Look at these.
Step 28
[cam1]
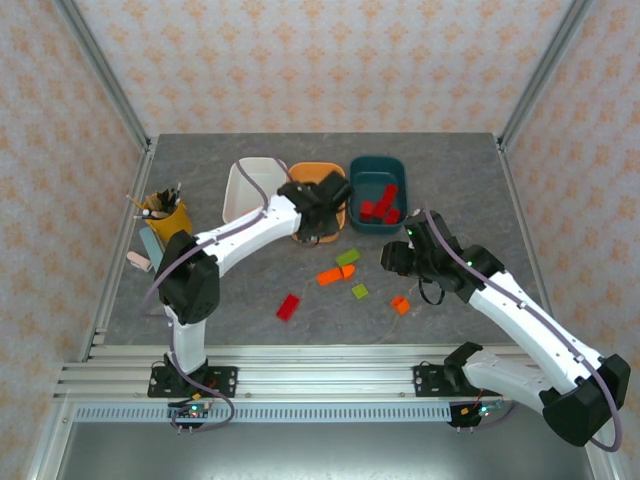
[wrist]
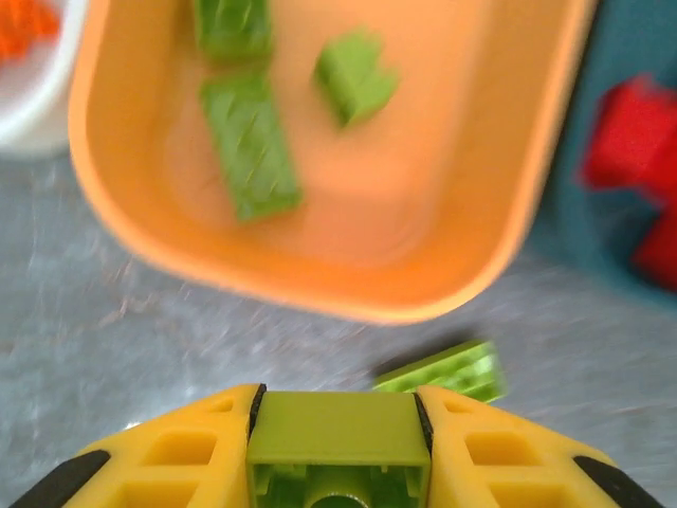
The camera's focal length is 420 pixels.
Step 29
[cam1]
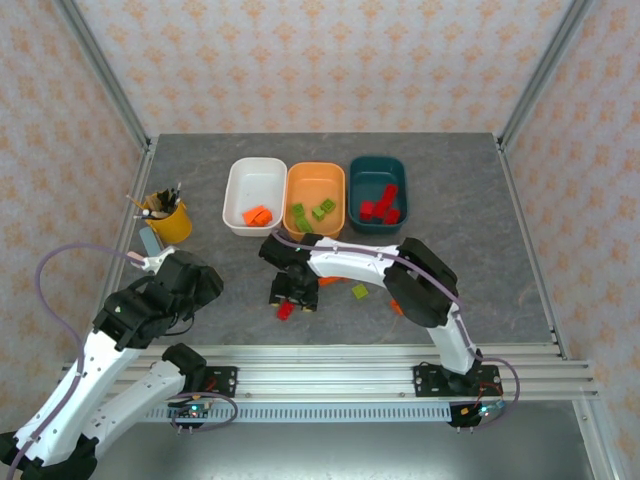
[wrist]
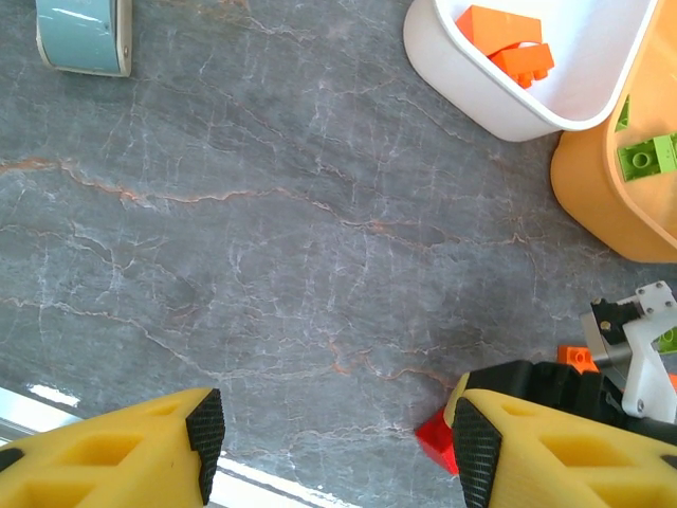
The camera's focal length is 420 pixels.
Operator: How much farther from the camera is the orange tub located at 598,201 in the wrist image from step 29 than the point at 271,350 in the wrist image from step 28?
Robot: 10.1 cm.
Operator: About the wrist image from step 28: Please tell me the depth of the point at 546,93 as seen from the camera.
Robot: 15.8 cm.
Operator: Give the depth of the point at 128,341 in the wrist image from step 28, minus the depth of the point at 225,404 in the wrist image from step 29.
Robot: -5.1 cm.
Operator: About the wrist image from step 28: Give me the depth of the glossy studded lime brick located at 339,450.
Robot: 6.4 cm.
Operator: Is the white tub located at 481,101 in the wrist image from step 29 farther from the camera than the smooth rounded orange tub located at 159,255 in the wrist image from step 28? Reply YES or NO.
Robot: YES.
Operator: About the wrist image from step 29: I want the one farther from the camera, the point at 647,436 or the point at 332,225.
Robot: The point at 332,225.
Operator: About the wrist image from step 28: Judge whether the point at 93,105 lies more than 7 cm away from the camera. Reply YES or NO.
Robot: YES.
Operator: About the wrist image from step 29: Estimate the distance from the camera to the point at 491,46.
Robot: 30.0 cm.
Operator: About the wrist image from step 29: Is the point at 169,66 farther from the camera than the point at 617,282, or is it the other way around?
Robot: The point at 617,282.
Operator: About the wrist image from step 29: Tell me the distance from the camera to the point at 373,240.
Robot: 29.4 cm.
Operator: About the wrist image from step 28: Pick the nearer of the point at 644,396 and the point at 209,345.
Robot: The point at 209,345.
